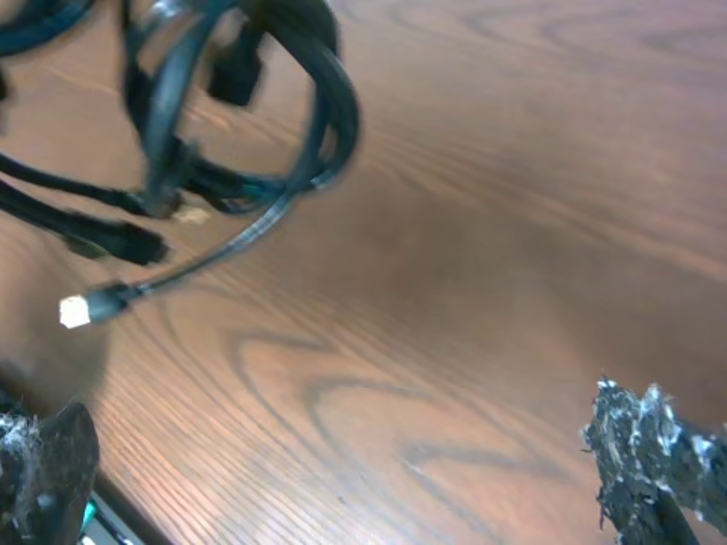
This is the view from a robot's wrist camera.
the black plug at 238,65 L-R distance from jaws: left 3 cm
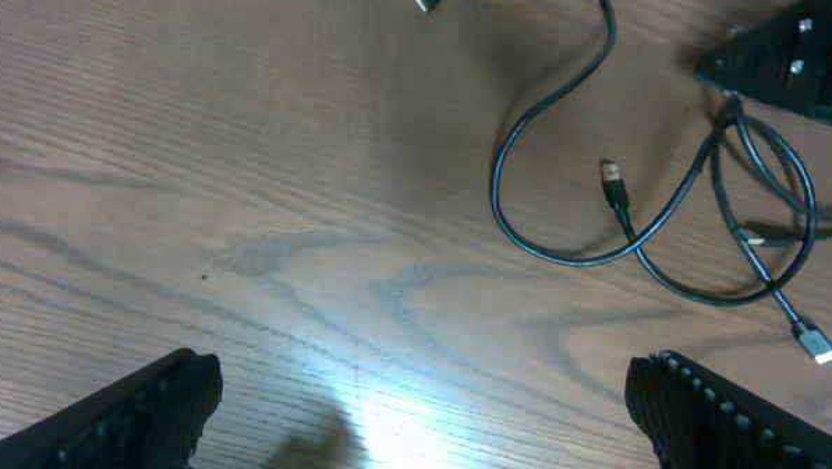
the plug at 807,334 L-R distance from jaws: right 27 cm
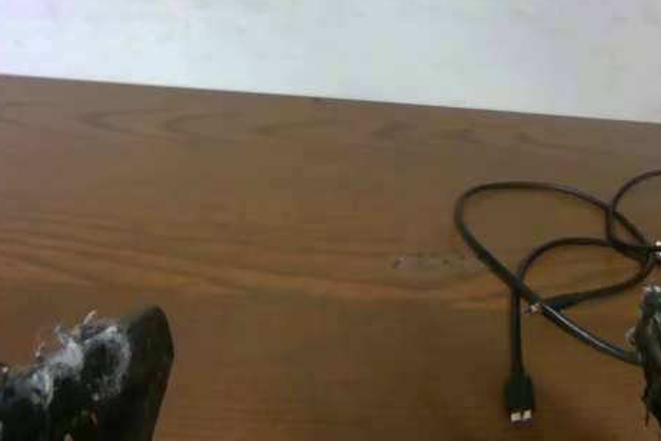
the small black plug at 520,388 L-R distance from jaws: right 8 cm
